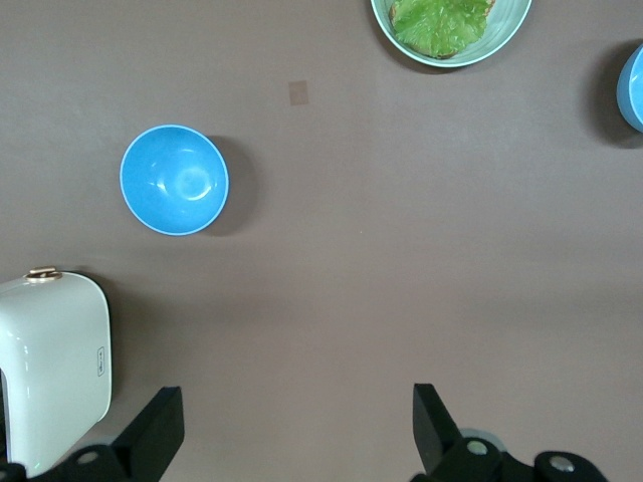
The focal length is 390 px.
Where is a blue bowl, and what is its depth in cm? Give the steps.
Position in the image: (175, 181)
Endpoints: (174, 125), (174, 235)
Size in pixels = 235 - 125 = 110 px
Physical size: about 13.5 cm
Depth = focal length * physical size / size in pixels = 390 * 13.5 / 110 = 47.9 cm
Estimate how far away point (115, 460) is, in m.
0.10
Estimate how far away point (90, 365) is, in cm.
51.4
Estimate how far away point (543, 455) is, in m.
0.10
